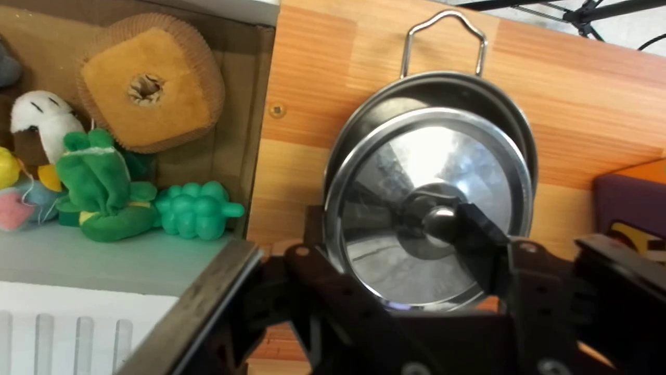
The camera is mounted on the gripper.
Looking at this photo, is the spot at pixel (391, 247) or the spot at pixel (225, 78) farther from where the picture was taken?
spot at pixel (225, 78)
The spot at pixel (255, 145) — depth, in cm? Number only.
26.9
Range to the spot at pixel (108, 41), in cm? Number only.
19.8
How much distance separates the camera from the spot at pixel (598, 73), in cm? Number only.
20.5
